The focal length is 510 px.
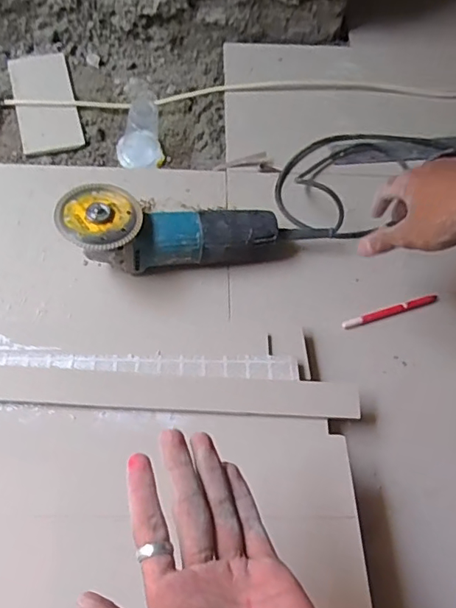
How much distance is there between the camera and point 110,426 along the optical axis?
51.8 cm

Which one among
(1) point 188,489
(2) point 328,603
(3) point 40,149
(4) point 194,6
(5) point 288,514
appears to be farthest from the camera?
(4) point 194,6

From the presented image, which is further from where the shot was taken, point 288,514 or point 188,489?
point 288,514

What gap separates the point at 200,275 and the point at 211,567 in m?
0.45

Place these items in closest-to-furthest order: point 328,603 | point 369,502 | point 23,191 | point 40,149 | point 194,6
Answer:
point 328,603 < point 369,502 < point 23,191 < point 40,149 < point 194,6

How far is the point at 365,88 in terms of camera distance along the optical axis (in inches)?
35.90

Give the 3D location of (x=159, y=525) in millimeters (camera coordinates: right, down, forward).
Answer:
(-40, 132, 281)

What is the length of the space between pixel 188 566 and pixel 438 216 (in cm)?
35.8

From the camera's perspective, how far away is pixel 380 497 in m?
0.53

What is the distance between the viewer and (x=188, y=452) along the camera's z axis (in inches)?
11.82

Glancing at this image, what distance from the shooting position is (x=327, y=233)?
0.70 meters

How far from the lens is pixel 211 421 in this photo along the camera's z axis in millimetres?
526

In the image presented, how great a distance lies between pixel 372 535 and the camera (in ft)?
1.65

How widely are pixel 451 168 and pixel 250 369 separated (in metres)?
0.26

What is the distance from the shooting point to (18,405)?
50.5 centimetres

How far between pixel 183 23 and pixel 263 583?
35.65 inches

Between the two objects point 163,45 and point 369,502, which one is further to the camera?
point 163,45

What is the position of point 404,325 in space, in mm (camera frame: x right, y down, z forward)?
(215, 34, 667)

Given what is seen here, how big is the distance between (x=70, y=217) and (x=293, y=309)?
0.952ft

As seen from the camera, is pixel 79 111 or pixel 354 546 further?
pixel 79 111

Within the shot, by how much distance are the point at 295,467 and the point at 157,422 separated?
0.492 feet

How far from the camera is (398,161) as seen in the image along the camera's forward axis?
82.0 centimetres

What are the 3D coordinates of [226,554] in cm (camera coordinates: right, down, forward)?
(0.0, 14.8, 27.9)
